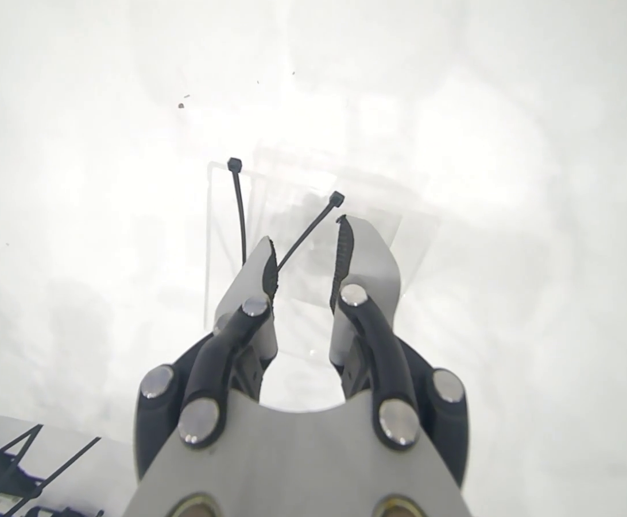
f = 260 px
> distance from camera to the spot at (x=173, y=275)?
Looks like 181 mm.
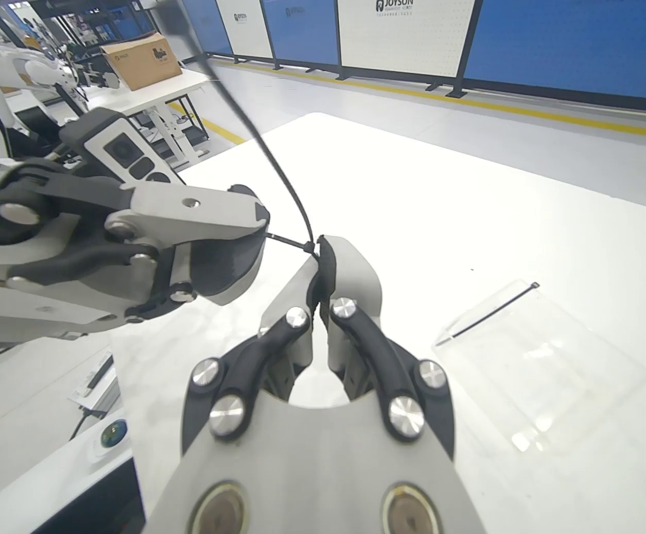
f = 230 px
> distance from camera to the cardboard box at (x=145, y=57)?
Looks like 1173 mm.
